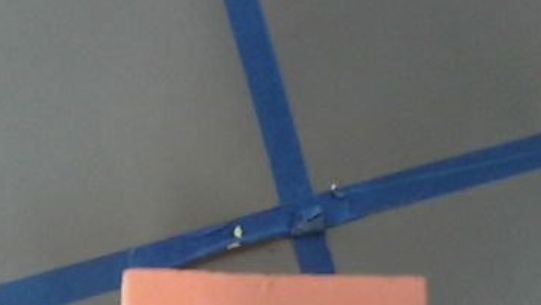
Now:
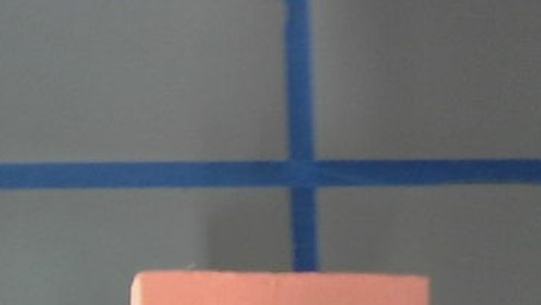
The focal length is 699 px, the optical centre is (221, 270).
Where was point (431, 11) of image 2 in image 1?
out of view
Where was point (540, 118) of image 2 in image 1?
out of view
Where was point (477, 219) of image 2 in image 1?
out of view
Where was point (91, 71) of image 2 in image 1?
out of view
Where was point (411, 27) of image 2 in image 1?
out of view
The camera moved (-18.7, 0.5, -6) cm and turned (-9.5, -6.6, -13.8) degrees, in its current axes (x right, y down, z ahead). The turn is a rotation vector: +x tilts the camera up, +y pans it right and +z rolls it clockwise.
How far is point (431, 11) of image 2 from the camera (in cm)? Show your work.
Same point in image 1: out of view, so can't triangulate
Estimated depth ≈ 24.9 cm
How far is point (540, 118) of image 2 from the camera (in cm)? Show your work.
Same point in image 1: out of view, so can't triangulate
Estimated depth ≈ 25.3 cm
